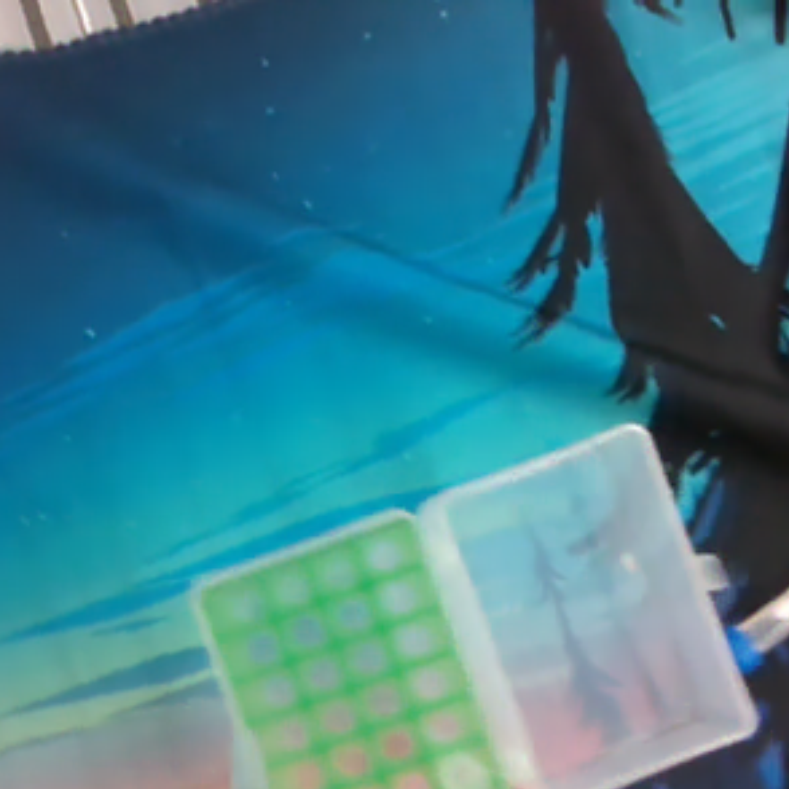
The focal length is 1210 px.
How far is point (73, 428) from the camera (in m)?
0.574
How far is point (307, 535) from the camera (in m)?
0.574
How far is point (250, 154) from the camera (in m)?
0.580
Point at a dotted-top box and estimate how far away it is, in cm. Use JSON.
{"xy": [323, 615], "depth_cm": 44.1}
